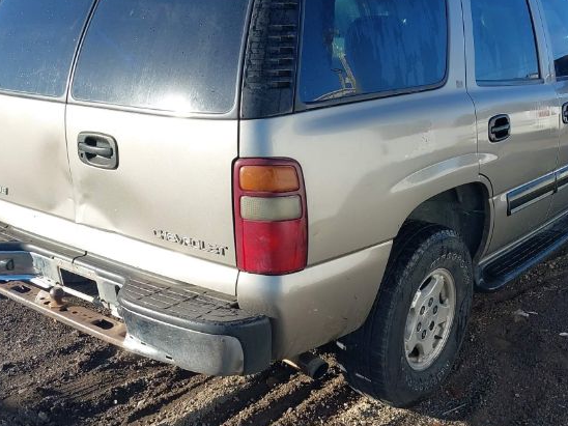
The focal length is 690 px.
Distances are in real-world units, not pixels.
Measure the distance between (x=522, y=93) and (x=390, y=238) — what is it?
4.84 ft

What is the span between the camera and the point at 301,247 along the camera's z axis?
245cm

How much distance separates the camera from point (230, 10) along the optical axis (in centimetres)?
253

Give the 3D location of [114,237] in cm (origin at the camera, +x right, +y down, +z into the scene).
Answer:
(-70, 10, 287)

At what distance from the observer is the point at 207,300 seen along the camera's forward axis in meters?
2.57

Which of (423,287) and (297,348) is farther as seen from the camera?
(423,287)

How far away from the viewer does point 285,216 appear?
2.40 meters

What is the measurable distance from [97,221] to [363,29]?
1357mm

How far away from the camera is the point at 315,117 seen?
8.16 feet

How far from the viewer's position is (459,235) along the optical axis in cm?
344

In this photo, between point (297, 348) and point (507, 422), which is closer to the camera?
point (297, 348)

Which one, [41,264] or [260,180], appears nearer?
[260,180]

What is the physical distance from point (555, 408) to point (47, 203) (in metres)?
2.58

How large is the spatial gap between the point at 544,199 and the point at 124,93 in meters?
2.74

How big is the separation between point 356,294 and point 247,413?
913mm

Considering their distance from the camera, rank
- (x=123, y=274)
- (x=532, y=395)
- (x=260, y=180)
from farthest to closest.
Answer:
1. (x=532, y=395)
2. (x=123, y=274)
3. (x=260, y=180)

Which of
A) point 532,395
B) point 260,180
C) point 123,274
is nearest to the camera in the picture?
point 260,180

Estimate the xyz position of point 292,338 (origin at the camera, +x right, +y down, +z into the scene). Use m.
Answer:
(0.03, 0.47, 2.55)

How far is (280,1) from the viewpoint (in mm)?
2486

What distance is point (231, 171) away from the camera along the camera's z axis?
2.40m

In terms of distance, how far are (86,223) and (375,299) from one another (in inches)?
50.1

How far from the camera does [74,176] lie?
2.93m

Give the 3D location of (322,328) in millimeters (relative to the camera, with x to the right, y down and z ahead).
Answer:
(151, 446, 2649)
